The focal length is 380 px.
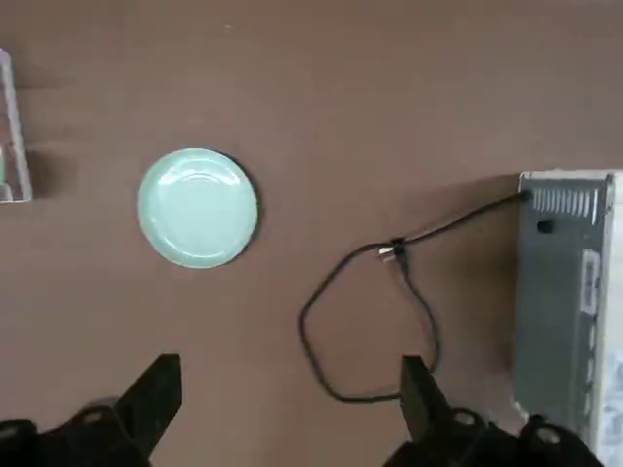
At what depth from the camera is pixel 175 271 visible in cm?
61.2

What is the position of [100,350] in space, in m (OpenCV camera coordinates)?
(-0.360, 0.190, 0.634)

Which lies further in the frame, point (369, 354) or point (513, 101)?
point (369, 354)

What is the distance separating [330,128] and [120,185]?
34.3cm

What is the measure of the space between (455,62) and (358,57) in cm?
14.2

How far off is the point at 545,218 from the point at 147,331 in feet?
2.07

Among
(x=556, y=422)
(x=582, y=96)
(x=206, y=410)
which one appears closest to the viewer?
(x=556, y=422)

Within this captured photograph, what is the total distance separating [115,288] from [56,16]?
42.6cm

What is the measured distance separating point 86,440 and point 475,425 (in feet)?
0.31

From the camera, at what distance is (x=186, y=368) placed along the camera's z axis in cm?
64.4

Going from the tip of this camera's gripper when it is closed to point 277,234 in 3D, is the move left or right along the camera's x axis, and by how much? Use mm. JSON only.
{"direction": "left", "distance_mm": 49}

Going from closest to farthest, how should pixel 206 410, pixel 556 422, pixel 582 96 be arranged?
pixel 556 422 < pixel 582 96 < pixel 206 410

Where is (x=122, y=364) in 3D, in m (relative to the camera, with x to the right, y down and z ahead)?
(-0.326, 0.214, 0.639)

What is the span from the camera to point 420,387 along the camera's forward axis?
0.12m

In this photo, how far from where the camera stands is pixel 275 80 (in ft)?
1.88

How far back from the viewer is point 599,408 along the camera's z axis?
410mm

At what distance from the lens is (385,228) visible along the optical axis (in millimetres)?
596

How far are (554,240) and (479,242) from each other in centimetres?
11.7

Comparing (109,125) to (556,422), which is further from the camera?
(109,125)

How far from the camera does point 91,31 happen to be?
1.845ft

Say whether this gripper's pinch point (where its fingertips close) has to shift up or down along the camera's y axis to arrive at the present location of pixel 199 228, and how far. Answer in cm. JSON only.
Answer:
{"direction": "up", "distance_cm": 6.7}

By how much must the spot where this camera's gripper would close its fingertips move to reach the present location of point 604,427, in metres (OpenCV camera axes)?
(0.325, 0.155, 0.253)

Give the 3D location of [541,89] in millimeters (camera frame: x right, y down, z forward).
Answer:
(337, -222, 552)

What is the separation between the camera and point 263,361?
644 mm

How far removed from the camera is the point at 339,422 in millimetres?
632

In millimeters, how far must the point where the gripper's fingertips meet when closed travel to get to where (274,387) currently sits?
540
